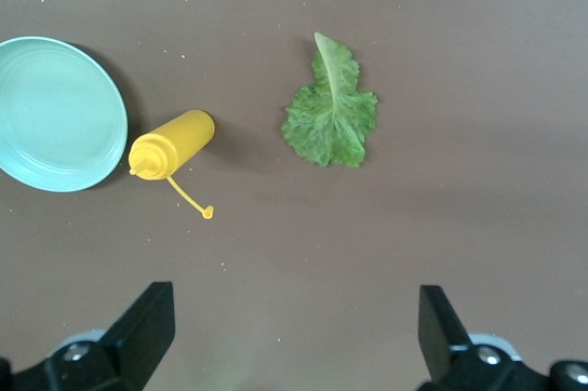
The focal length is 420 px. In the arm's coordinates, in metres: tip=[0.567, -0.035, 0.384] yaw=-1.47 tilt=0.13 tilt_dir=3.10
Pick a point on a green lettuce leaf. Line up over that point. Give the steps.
Green lettuce leaf: pixel (331, 118)
Spot straight below the gripper: (321, 117)
Gap right in the picture ~ 0.012 m
Gap up in the picture ~ 0.000 m
Picture right, in the arm's axes = (cos(yaw), sin(yaw)) = (cos(-1.47), sin(-1.47)) = (0.101, -0.995)
Picture up, in the arm's axes = (-sin(yaw), cos(yaw)) = (0.995, 0.101)
Move = gap right * picture right + gap up * picture up = 0.012 * (0.101, -0.995) + 0.000 * (0.995, 0.101) = (0.001, -0.012) m
New position = tip + move = (0.567, -0.035) + (0.001, -0.012) = (0.568, -0.047) m
Length of the move = sqrt(0.001**2 + (-0.012)**2) = 0.012 m
Lined up already (within 0.02 m)? 0.012 < 0.02, so yes
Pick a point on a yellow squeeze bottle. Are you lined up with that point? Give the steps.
Yellow squeeze bottle: pixel (163, 150)
Spot straight below the gripper: (321, 117)
Gap right in the picture ~ -0.149 m
Gap up in the picture ~ -0.006 m
Picture right, in the arm's axes = (cos(yaw), sin(yaw)) = (cos(-1.47), sin(-1.47)) = (0.101, -0.995)
Picture up, in the arm's axes = (-sin(yaw), cos(yaw)) = (0.995, 0.101)
Move = gap right * picture right + gap up * picture up = -0.149 * (0.101, -0.995) + (-0.006) * (0.995, 0.101) = (-0.021, 0.148) m
New position = tip + move = (0.567, -0.035) + (-0.021, 0.148) = (0.546, 0.113) m
Length of the move = sqrt((-0.021)**2 + 0.148**2) = 0.149 m
Lined up (within 0.02 m)? 0.149 >= 0.02, so no
